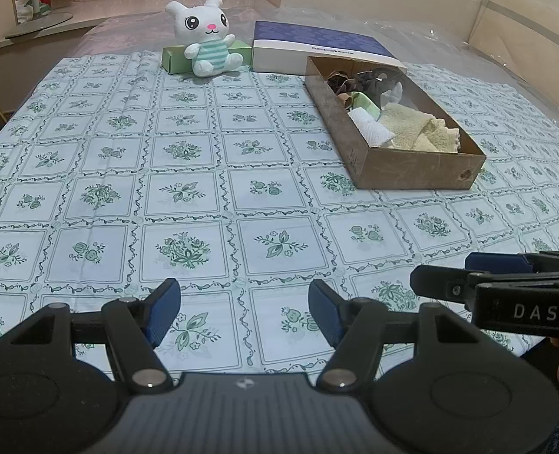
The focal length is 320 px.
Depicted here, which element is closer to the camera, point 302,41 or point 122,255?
point 122,255

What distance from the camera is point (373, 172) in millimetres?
401

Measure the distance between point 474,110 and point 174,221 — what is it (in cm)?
76.1

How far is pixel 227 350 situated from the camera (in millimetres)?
254

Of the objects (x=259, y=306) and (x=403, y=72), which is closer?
(x=259, y=306)

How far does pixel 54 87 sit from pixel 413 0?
66.96 inches

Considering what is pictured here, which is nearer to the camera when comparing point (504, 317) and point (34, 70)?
point (504, 317)

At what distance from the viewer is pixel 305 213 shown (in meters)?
0.373

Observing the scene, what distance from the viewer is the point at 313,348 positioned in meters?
0.267

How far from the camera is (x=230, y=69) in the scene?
2.019 feet

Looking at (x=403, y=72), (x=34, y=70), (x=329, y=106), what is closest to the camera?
(x=329, y=106)

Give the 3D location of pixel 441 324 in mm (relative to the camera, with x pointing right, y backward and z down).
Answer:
(49, -85, 30)

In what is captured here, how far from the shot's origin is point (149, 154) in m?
0.407

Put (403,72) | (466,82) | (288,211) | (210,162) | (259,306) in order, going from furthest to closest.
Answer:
(466,82)
(403,72)
(210,162)
(288,211)
(259,306)

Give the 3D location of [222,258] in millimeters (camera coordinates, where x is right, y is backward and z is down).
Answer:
(-56, -314, 31)

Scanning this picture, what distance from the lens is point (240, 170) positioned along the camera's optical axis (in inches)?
16.04

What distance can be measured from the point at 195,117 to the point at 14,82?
1454mm

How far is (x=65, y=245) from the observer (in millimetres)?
286

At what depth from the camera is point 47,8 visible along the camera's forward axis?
120.7 cm

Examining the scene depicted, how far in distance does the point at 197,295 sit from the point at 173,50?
548mm

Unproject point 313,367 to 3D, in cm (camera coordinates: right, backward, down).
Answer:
(3.1, -25.5, 11.9)

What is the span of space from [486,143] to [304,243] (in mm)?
512

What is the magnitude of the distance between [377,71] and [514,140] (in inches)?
15.12
